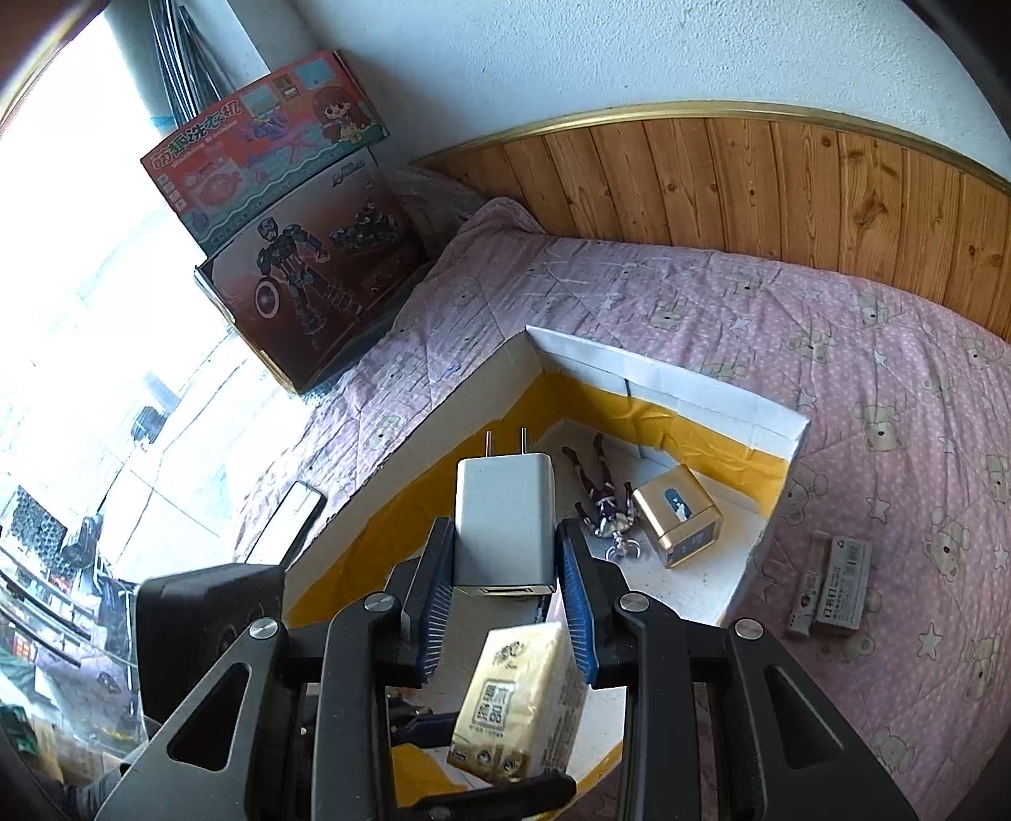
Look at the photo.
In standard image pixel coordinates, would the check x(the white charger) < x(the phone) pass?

no

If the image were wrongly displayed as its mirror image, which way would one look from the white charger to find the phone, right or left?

right

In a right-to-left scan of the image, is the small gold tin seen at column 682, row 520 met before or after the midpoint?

before

